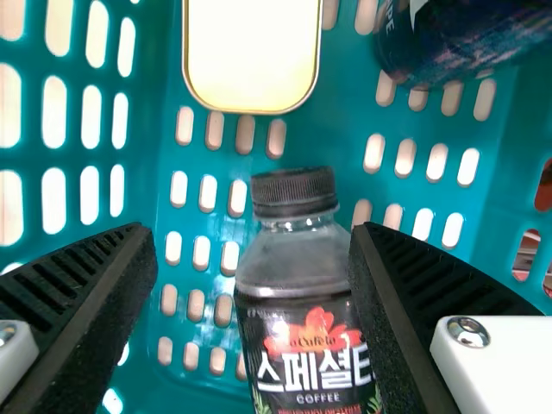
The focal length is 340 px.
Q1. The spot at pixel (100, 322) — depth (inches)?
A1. The spot at pixel (100, 322) sits about 3.1in away.

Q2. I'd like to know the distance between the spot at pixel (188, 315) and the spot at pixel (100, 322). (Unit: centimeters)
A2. 14.4cm or so.

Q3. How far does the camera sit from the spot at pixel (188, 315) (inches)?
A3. The spot at pixel (188, 315) sits about 8.5in away.

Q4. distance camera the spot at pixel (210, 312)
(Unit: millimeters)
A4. Somewhere near 214mm.

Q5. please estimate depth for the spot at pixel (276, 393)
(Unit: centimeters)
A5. I'd estimate 14.3cm.

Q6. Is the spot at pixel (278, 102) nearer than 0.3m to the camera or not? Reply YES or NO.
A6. YES

